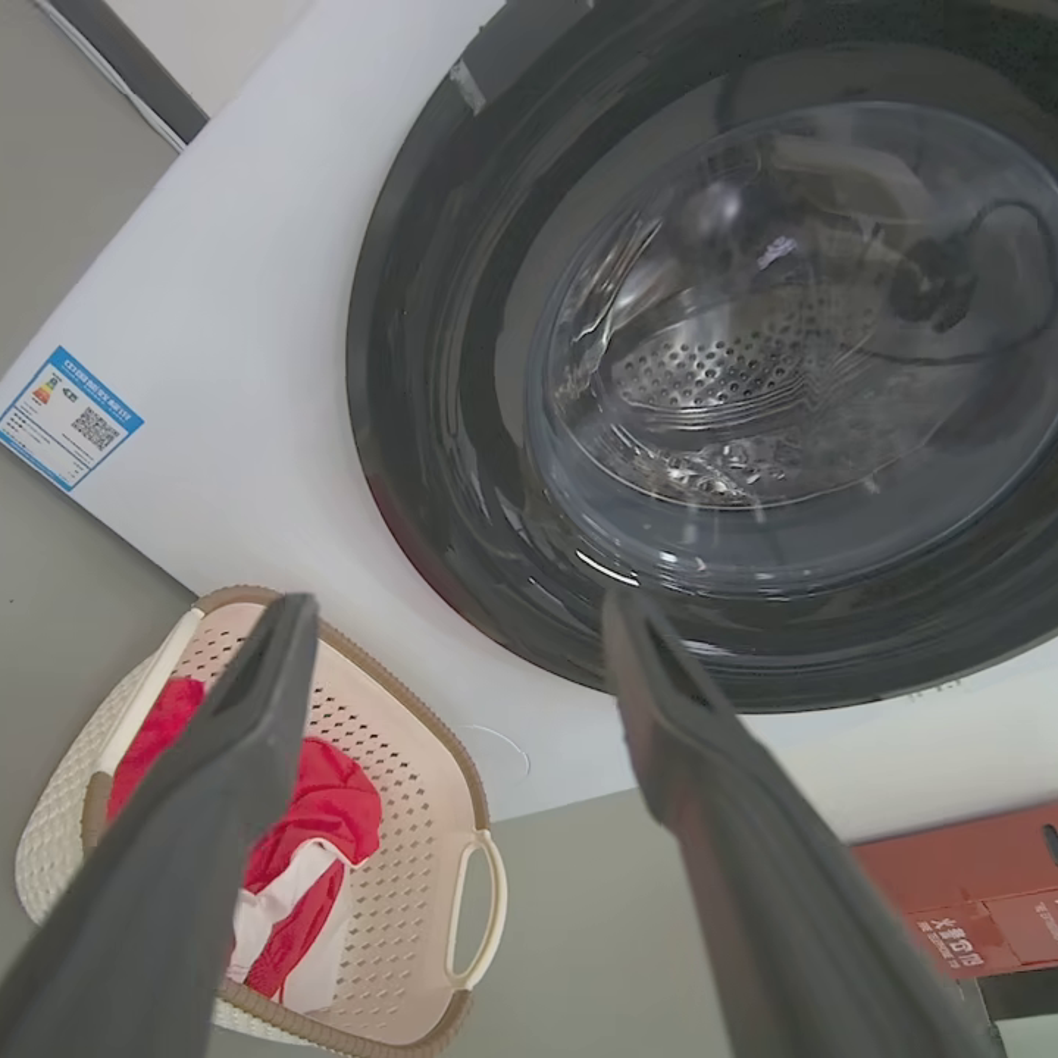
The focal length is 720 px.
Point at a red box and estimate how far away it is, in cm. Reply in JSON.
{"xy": [1004, 897], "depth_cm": 123.0}
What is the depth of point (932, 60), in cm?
29.0
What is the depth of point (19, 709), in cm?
45.5
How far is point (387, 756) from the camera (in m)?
0.563
